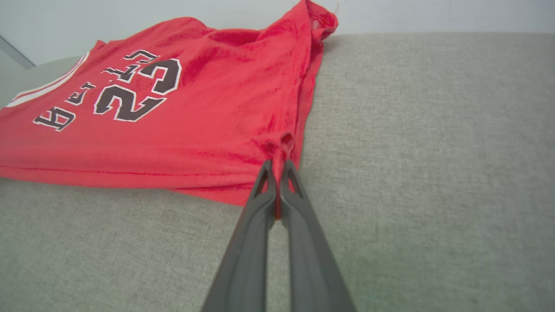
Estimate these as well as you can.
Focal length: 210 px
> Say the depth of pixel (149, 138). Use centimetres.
18.5
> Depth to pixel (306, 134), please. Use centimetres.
16.2
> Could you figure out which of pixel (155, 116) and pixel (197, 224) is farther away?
pixel (155, 116)
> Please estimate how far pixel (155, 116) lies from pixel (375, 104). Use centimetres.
20.0
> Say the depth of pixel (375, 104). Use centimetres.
17.2
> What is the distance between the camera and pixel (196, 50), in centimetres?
23.0
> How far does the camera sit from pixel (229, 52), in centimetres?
23.2
